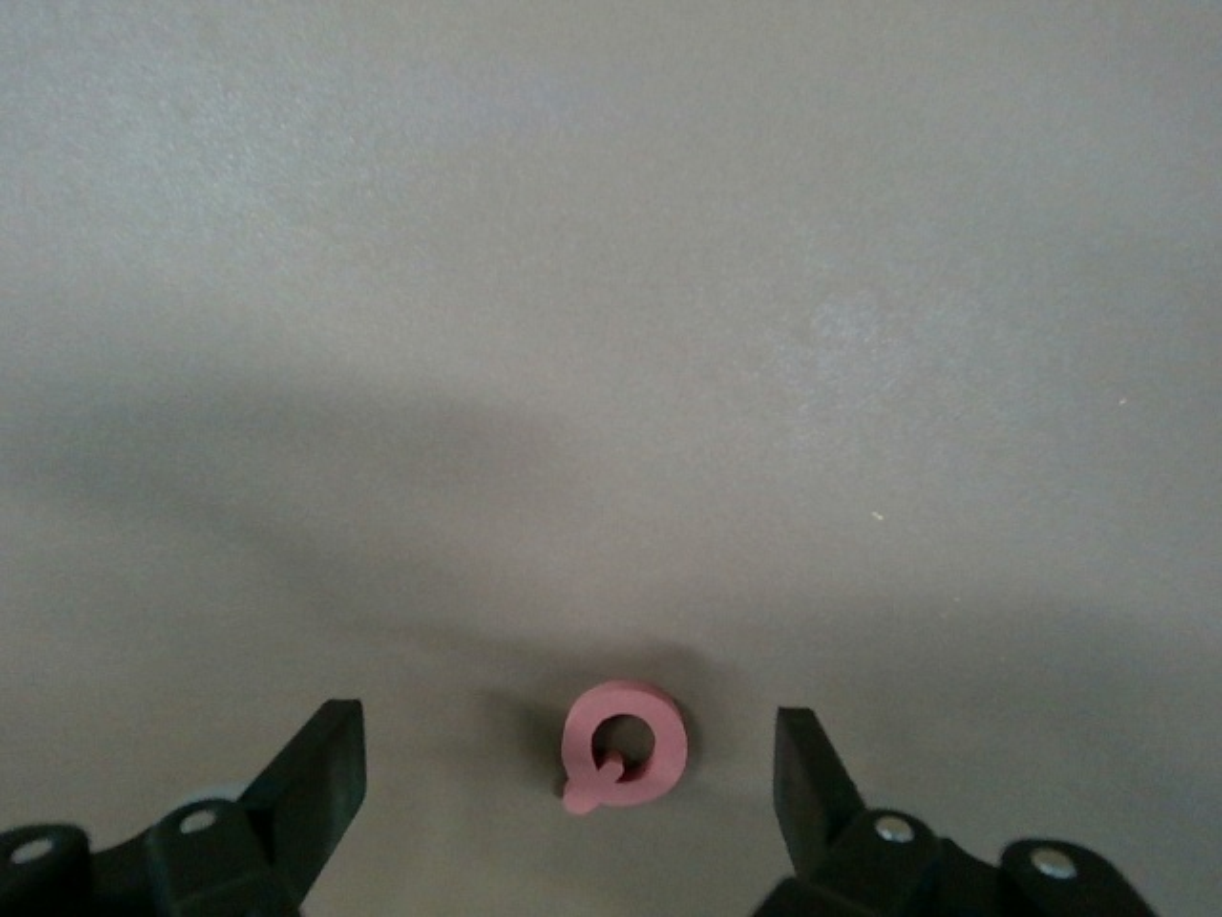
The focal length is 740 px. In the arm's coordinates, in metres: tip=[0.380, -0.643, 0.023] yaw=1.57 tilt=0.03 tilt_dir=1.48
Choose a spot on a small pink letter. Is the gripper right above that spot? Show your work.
Small pink letter: pixel (621, 744)
Spot straight below the gripper: (574, 702)
Offset right in the picture ≈ 0.012 m
Offset up in the picture ≈ -0.014 m
Picture right, in the arm's axes = (cos(yaw), sin(yaw)) = (cos(1.57), sin(1.57)) = (0.001, 1.000)
Picture up, in the arm's axes = (-sin(yaw), cos(yaw)) = (-1.000, 0.001)
Move = offset right · picture right + offset up · picture up = 0.012 · (0.001, 1.000) + (-0.014) · (-1.000, 0.001) = (0.014, 0.012) m
Target = tip + move = (0.380, -0.643) + (0.014, 0.012) = (0.394, -0.631) m
Distance to move = √(0.014² + 0.012²) = 0.018 m
Lined up (within 0.02 m)? 0.018 < 0.02, so yes
